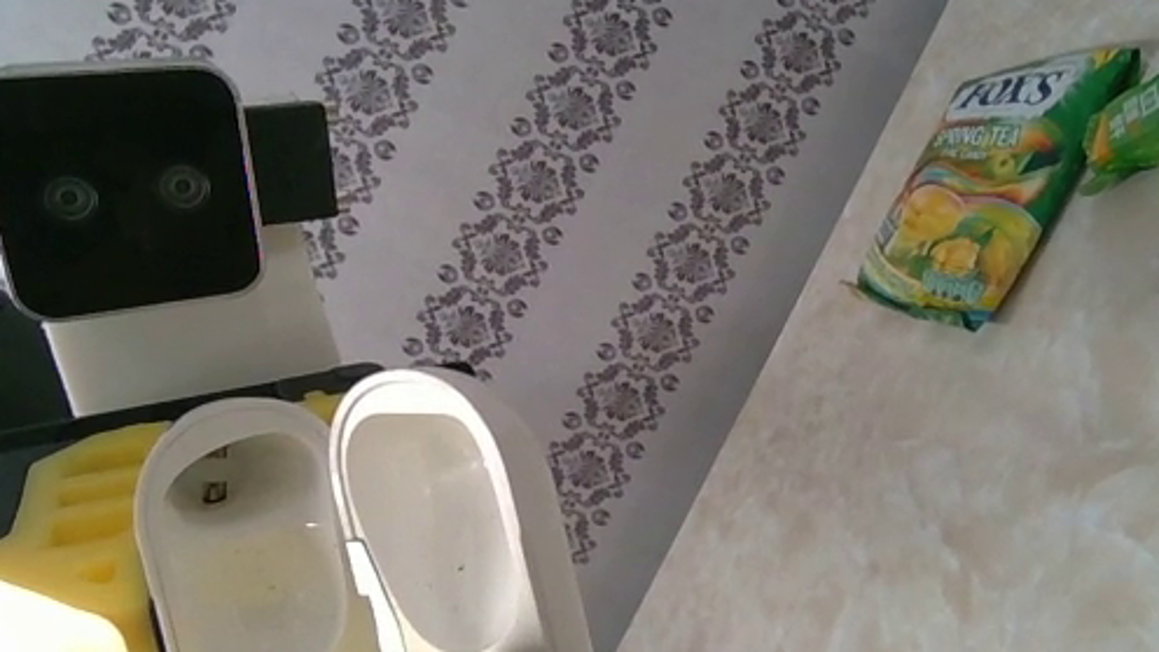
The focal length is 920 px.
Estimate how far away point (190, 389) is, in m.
0.172
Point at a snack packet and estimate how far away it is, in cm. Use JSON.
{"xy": [987, 183], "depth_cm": 45.5}
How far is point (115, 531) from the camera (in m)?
0.114
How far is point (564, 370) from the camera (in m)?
0.705
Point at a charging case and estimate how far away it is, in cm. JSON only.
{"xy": [428, 522], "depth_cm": 10.1}
